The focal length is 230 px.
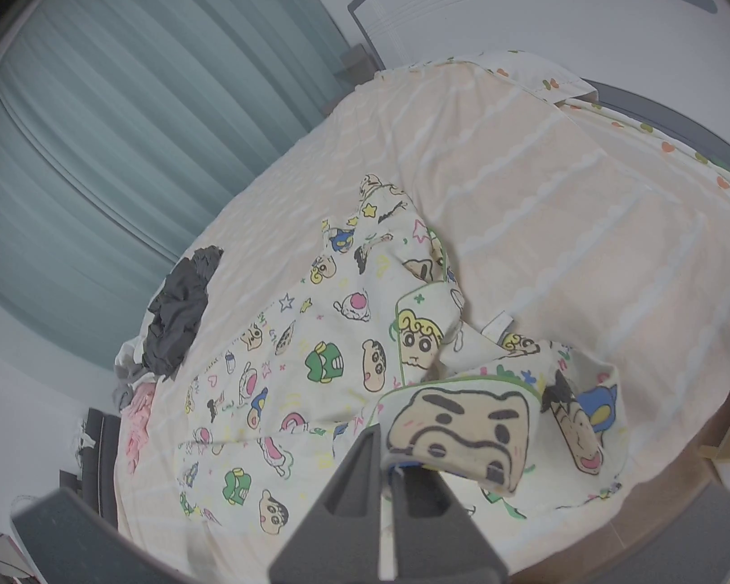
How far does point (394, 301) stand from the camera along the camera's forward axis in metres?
0.187

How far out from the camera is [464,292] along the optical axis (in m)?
0.203

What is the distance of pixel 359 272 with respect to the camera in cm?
27.4

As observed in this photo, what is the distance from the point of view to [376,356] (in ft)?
0.716

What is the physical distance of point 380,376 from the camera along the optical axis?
0.207 meters

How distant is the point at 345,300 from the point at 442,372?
0.146 m

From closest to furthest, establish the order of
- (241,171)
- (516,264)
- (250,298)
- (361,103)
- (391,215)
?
(516,264)
(391,215)
(250,298)
(361,103)
(241,171)

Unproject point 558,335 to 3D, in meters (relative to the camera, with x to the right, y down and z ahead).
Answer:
(0.156, 0.033, 0.150)

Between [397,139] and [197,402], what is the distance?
0.576 meters

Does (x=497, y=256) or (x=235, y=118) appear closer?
(x=497, y=256)

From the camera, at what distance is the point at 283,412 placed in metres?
0.233

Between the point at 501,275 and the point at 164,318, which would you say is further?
the point at 164,318

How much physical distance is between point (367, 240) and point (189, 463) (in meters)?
0.421

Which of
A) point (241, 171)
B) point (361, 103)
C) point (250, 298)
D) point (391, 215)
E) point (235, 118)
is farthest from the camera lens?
point (241, 171)

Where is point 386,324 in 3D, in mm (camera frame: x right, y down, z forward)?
(18, 27, 190)

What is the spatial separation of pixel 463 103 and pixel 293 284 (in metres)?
0.385

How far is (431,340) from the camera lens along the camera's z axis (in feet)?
0.514

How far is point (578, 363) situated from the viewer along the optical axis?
12.7cm

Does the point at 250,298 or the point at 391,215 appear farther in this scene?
the point at 250,298

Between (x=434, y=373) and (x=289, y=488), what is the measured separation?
17.4 cm

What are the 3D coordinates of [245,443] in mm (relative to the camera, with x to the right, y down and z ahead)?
(-145, 177, 228)

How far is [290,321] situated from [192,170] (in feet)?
4.815

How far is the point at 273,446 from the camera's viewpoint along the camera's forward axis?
21.2 cm
